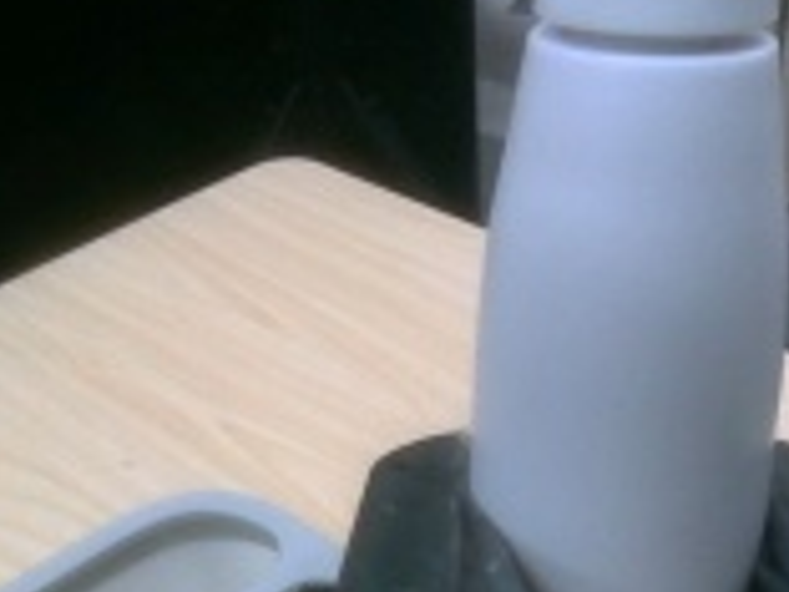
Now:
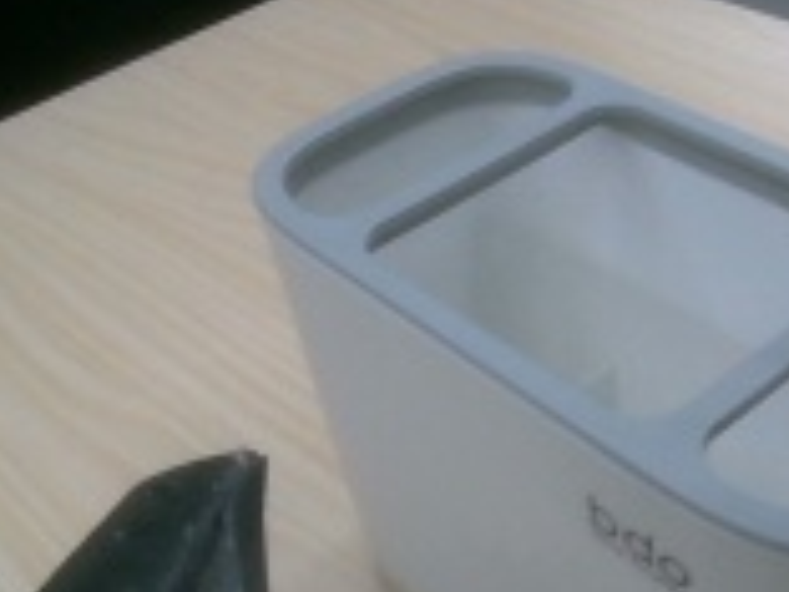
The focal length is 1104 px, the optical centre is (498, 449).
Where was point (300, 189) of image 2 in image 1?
out of view
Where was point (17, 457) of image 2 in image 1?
out of view
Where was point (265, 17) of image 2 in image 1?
[78, 266]
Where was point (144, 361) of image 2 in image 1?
out of view
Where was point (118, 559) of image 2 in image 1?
on the gripper
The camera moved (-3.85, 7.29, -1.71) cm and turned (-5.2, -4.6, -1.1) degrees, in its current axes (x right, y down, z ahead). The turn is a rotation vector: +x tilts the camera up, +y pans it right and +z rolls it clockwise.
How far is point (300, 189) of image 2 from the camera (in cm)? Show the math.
In image 1: out of view, so can't triangulate
Depth by eye ≈ 21.4 cm
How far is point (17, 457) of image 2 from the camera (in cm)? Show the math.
In image 1: out of view, so can't triangulate
Depth by eye ≈ 32.6 cm
